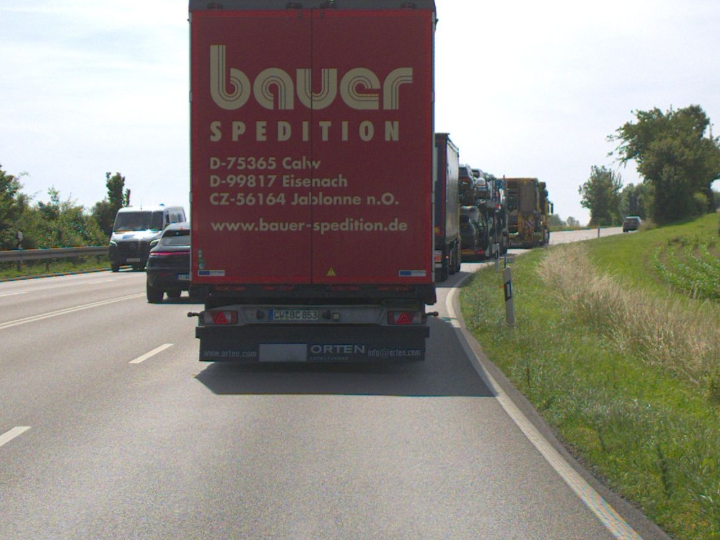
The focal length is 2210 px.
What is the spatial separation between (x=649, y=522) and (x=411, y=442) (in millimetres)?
4252

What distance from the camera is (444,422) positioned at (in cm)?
1732

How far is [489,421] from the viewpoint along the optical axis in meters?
17.4

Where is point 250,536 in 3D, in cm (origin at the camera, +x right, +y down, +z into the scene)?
(-54, 130, 1083)

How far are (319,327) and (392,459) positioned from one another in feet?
35.8

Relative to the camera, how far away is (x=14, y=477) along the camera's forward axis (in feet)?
43.7

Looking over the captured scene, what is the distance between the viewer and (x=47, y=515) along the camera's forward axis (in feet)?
37.8

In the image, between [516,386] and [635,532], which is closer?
[635,532]

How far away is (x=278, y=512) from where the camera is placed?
11.8 metres

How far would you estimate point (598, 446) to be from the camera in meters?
15.6

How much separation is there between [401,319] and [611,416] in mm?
5876

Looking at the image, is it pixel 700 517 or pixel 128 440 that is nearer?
pixel 700 517

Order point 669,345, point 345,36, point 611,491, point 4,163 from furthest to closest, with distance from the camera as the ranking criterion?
point 4,163
point 669,345
point 345,36
point 611,491

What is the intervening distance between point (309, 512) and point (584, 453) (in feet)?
12.9

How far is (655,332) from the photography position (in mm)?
27091

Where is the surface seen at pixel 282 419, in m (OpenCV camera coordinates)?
(-0.62, 1.18, 17.56)

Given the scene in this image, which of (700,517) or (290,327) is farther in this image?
(290,327)

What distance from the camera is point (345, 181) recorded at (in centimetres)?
2249

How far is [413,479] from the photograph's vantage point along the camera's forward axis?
13.5 m

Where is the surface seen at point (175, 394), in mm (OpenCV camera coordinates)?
(-1660, 1123, 19944)

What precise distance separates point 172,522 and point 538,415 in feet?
23.4

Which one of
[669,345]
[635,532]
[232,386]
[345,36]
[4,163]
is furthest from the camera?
[4,163]

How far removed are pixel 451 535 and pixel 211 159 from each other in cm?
1203
